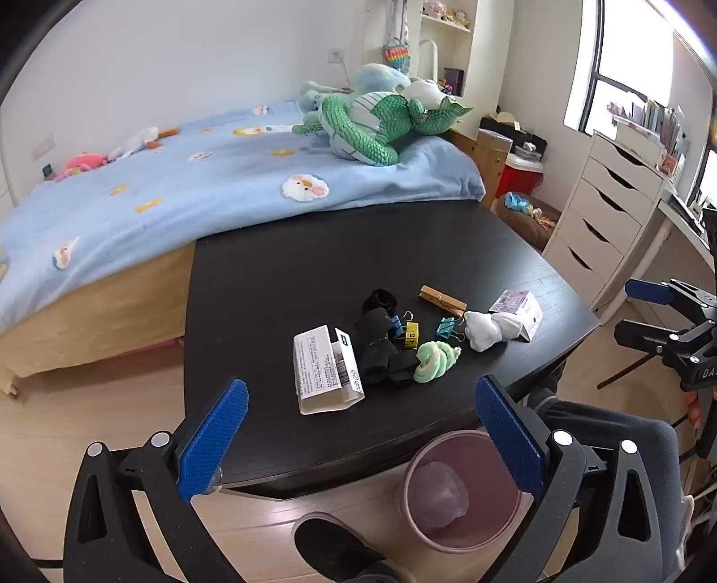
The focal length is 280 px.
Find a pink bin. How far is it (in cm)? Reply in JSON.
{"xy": [469, 452], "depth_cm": 43.5}
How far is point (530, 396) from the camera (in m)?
0.54
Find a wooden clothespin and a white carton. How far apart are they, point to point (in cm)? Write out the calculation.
Wooden clothespin: pixel (454, 306), depth ≈ 32.3 cm
White carton: pixel (327, 377), depth ≈ 21.6 cm
Offset across the image ≈ 15.1 cm
Depth offset = 32.3 - 21.6 = 10.7 cm
Straight-line distance = sqrt(offset across the image^2 + depth offset^2) = sqrt(15.1^2 + 10.7^2) = 18.5 cm
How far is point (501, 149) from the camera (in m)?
0.49
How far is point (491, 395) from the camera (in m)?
0.09
